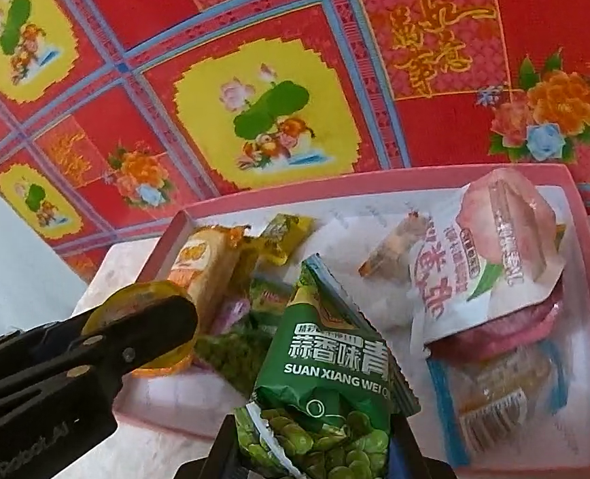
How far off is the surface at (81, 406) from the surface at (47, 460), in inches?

roughly 0.6 inches

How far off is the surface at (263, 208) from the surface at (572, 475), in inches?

roughly 10.1 inches

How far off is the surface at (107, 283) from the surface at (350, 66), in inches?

roughly 11.1 inches

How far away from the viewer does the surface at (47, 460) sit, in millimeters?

roughly 71 millimeters

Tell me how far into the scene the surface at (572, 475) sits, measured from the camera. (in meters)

roughly 0.112 meters

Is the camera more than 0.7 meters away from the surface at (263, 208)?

no

